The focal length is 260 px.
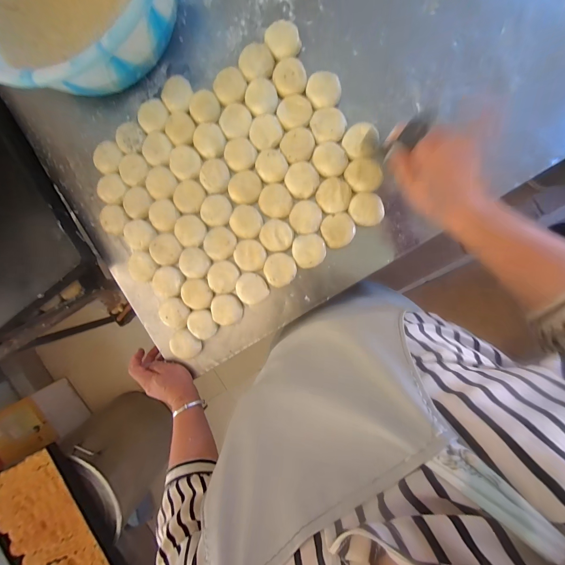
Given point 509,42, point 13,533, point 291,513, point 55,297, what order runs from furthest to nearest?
1. point 13,533
2. point 55,297
3. point 509,42
4. point 291,513

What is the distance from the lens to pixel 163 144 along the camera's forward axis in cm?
45.7

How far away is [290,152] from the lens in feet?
1.457

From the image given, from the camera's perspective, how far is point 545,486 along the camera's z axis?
0.457ft

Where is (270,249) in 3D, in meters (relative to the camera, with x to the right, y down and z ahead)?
(-0.023, -0.062, 0.468)

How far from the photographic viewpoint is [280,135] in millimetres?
445

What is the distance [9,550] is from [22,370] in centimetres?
81.9

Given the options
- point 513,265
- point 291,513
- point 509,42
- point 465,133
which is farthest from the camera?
point 509,42

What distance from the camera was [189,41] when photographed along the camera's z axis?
45.4cm

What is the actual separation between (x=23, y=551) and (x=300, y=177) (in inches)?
69.41

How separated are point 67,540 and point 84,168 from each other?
1451 millimetres

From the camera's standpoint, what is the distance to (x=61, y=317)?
1.990 ft

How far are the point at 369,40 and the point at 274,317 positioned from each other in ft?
1.656

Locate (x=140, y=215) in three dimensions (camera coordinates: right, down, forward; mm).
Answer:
(-272, -129, 481)

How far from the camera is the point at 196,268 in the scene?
46.8 centimetres

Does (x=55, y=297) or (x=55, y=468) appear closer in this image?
(x=55, y=297)

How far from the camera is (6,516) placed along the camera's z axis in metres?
1.023

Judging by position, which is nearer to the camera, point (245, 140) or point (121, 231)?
point (245, 140)

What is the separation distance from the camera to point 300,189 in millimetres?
450

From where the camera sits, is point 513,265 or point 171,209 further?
point 171,209

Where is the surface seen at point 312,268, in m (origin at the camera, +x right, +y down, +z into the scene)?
(0.053, -0.027, 0.474)

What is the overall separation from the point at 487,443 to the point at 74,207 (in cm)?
68.7

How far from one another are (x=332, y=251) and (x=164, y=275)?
1.044ft
